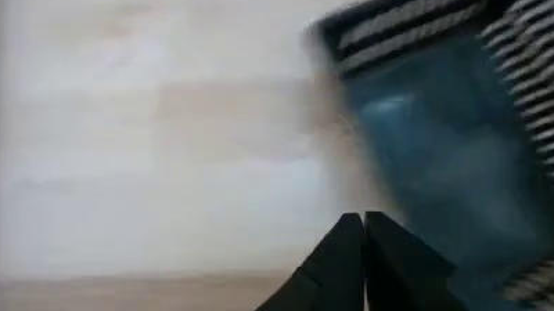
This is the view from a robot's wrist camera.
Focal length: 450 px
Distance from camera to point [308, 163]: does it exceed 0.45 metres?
No
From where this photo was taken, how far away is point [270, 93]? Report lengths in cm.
23.2 centimetres
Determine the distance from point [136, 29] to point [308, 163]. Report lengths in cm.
11.3 centimetres
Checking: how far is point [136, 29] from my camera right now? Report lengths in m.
0.238 metres
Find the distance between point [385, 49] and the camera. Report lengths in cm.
22.6 centimetres
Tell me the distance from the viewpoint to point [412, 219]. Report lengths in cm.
22.0 centimetres
